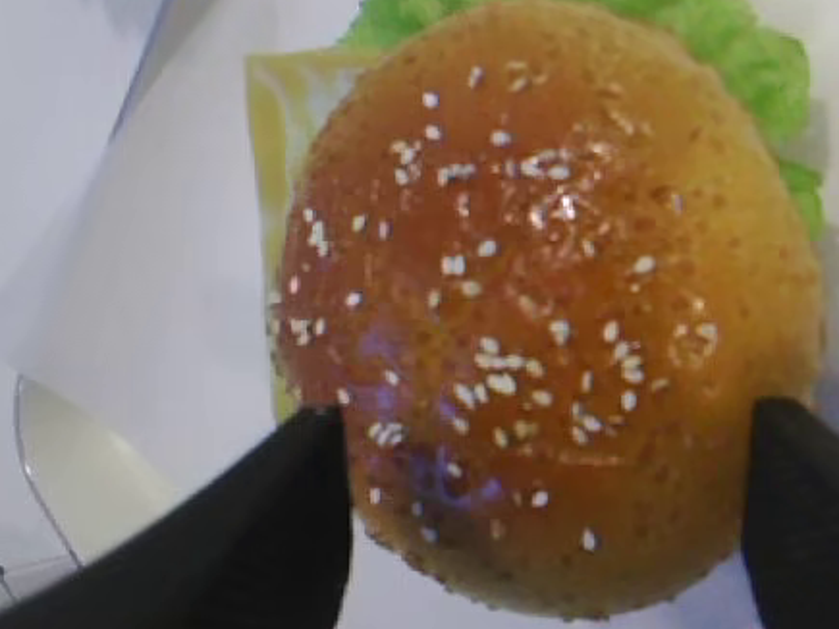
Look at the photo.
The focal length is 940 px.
Seen from the gripper's frame, the fingertips reach the top bun by moving 0.1 centimeters right, 3.0 centimeters up and 0.7 centimeters forward.
